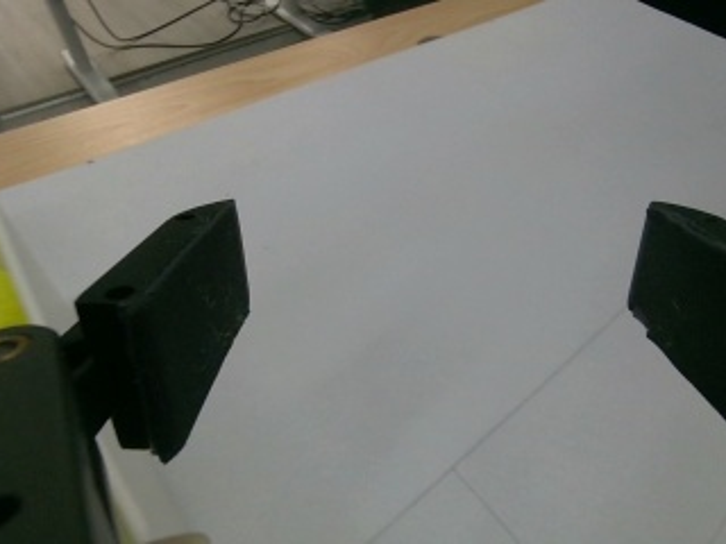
> How far apart, point to point, are the spot at (536, 286) and the spot at (491, 325)? Measure in meters. Just the number.
0.041
> How far is the spot at (668, 413) from me, looking through this camera? Measure in meters. Just the number.
0.228
> Quick one: depth of the spot at (191, 479)? Measure in meters. Just the number.
0.209
> From where this photo was taken, how far away is the spot at (282, 218)? Measure in meters. Just the number.
0.309
> Which one is more in the foreground, the spot at (491, 325) or the spot at (157, 350)?
spot at (157, 350)
> What's the distance to the spot at (536, 286) from the camera position? Measure in meters. Just the number.
0.277
> How far is the spot at (200, 357) from where the picture was taken? Measure in meters. Just the number.
0.085
